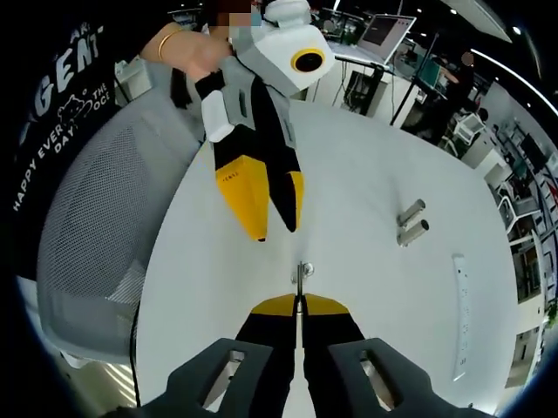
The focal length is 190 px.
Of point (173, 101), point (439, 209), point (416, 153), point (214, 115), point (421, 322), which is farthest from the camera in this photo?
point (416, 153)

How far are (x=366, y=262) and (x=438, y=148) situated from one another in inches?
24.63

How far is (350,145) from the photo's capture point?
1.286ft

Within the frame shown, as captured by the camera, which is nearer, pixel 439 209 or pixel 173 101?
pixel 173 101

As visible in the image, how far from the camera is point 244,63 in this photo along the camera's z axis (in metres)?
0.10

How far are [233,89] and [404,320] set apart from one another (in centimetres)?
34.7

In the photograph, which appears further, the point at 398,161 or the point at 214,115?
the point at 398,161

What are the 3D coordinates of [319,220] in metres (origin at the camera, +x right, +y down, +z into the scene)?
(0.045, 0.012, 0.280)

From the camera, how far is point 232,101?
94 millimetres

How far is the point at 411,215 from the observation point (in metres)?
0.27

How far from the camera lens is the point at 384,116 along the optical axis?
167.5 centimetres

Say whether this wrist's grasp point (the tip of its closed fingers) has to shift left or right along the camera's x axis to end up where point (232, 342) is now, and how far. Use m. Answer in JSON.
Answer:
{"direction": "left", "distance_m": 0.026}

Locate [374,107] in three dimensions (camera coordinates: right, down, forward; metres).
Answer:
(0.943, -1.186, 1.673)

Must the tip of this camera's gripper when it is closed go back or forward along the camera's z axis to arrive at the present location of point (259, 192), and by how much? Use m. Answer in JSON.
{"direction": "back", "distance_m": 0.022}

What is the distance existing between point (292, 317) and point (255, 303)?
5.75 inches

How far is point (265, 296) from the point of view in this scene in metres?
0.21

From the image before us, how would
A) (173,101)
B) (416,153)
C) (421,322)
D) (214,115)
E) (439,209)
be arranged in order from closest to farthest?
(214,115) → (421,322) → (173,101) → (439,209) → (416,153)

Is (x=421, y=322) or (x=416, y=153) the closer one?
(x=421, y=322)

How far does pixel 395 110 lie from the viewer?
1.56 metres

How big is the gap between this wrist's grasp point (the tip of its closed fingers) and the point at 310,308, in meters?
0.04

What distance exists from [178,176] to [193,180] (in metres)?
0.05

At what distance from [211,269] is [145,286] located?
0.11 metres

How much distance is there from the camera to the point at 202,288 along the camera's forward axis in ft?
0.67

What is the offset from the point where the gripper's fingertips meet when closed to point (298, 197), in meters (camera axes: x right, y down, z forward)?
(0.002, -0.074, 0.012)

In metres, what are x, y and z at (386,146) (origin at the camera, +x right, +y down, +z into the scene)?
(0.257, -0.177, 0.423)

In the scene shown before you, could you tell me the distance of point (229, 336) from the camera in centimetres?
18.0

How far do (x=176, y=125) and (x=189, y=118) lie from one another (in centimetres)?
4.5
